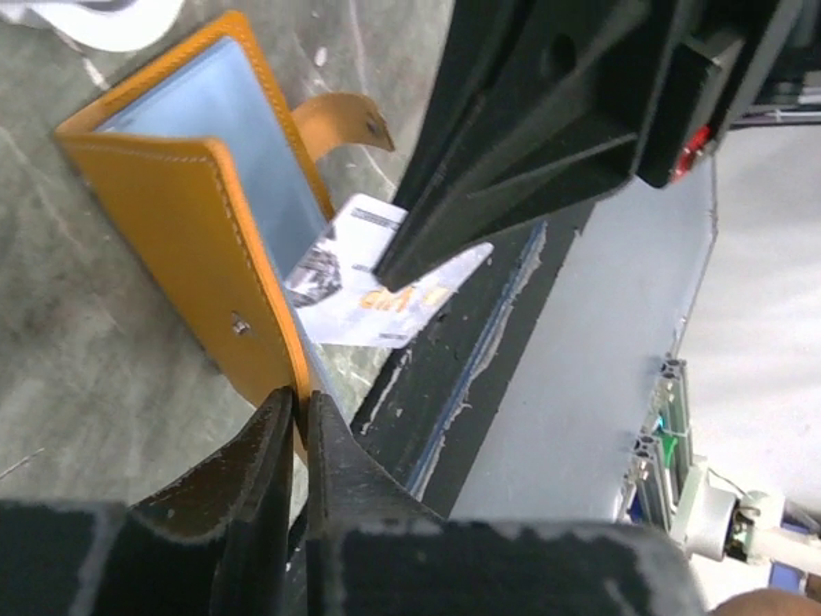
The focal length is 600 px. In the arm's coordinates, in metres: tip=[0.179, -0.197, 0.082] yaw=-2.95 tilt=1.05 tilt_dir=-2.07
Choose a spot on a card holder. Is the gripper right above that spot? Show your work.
Card holder: pixel (193, 152)
Spot straight below the gripper: (140, 360)
Error right in the picture ≈ -0.030 m (as if seen from straight overhead; perspective puts the point's pixel right of the landing spot)
Error up in the picture ≈ 0.058 m
Picture right, in the arm's axes = (cos(yaw), sin(yaw)) = (cos(-2.95), sin(-2.95)) = (-0.982, -0.190)
Picture up, in the arm's axes = (-sin(yaw), cos(yaw)) = (0.190, -0.982)
Move = error right * picture right + error up * picture up = -0.030 * (-0.982, -0.190) + 0.058 * (0.190, -0.982) = (0.040, -0.051) m
Goal = tip + move = (0.179, -0.197) + (0.040, -0.051) = (0.219, -0.248) m
Distance to move = sqrt(0.040^2 + (-0.051)^2) = 0.065 m
Lined up (within 0.02 m)? 0.065 >= 0.02, so no
